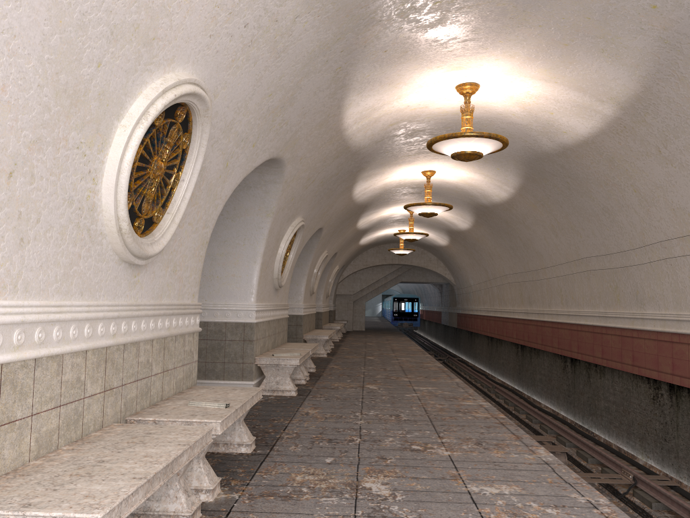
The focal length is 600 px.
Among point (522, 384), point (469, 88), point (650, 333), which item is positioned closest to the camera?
point (469, 88)

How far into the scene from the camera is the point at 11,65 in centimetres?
226

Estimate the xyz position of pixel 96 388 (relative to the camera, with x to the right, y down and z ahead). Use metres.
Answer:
(-1.40, 0.73, 3.35)

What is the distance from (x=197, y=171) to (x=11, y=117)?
196 centimetres

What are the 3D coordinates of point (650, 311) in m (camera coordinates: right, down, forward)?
(4.39, 0.76, 8.58)

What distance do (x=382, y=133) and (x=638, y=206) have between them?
370cm

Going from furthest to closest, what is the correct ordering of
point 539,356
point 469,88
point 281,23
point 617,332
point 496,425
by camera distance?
point 539,356, point 617,332, point 469,88, point 496,425, point 281,23

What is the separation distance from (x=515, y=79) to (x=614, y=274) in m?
4.17

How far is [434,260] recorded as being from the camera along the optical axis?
26533mm

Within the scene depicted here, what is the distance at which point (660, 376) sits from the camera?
27.2ft

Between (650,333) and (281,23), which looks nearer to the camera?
(281,23)

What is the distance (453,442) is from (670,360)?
4.21 metres

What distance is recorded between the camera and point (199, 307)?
17.5 feet

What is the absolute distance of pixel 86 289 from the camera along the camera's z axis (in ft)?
10.6

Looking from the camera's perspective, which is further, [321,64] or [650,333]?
[650,333]

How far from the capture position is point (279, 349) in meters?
9.48

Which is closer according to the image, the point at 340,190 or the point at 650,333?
the point at 650,333

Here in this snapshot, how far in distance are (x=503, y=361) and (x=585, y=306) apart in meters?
7.50

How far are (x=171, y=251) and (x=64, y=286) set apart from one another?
1.52 meters

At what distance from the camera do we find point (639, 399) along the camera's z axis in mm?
9111

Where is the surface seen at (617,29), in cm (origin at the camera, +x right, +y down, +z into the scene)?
(252, -212, 552)

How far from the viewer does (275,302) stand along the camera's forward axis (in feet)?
32.2

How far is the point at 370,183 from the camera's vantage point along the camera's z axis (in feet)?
40.1
